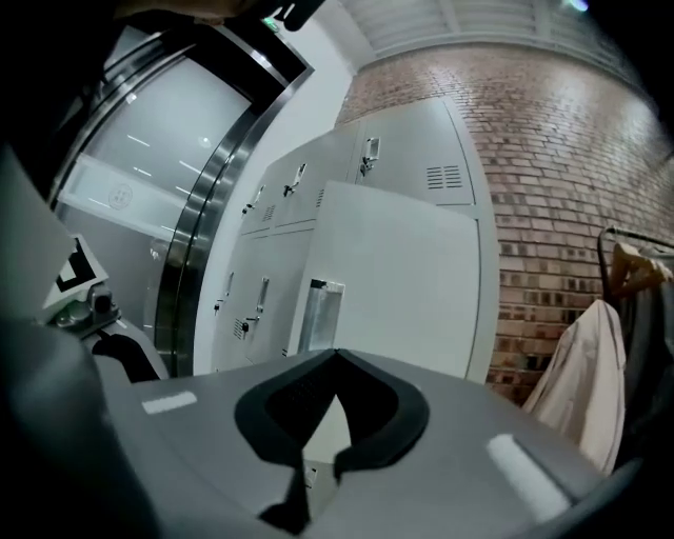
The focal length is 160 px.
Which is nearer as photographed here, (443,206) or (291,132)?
(443,206)

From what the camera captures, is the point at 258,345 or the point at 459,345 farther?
the point at 258,345

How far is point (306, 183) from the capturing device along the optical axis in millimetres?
492

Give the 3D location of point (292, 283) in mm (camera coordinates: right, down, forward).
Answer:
(-120, 38, 400)

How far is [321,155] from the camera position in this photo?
0.50 m

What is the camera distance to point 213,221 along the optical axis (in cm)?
61.3

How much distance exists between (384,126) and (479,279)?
0.49 meters

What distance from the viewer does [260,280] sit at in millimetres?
488

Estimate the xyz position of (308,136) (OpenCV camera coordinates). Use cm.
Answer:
(-23.9, -103.3, 101.6)

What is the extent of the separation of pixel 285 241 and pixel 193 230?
69.8cm

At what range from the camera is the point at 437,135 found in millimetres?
281

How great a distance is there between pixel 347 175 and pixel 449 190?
0.865 feet

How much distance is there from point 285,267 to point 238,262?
0.35 meters

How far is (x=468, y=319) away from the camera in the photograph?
0.19m

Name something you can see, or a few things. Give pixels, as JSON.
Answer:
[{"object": "door", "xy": [412, 275]}, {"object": "brick wall", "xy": [547, 210]}]

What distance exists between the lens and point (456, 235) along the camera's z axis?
0.732ft

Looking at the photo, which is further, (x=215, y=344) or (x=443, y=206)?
(x=215, y=344)

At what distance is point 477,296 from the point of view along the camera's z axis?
0.19 metres
